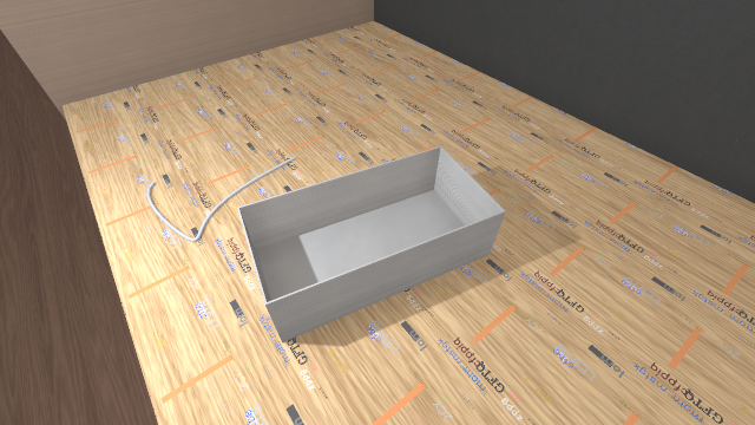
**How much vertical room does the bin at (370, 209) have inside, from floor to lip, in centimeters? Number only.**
8.9

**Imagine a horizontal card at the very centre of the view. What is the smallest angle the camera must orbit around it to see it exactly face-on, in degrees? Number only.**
43

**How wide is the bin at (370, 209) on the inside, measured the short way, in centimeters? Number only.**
14.9

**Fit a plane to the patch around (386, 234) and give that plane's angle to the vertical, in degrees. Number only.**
90

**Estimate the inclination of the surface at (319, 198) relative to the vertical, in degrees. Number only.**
0

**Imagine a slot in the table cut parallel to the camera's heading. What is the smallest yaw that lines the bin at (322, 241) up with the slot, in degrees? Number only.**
64

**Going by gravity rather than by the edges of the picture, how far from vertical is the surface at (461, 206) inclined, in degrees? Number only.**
0

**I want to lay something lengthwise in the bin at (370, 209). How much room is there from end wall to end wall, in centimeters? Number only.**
30.4

